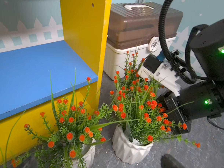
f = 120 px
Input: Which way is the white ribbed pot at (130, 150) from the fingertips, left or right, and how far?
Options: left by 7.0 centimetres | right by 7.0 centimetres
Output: right by 7.0 centimetres
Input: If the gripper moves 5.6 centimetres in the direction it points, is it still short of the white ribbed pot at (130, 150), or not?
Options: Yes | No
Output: Yes
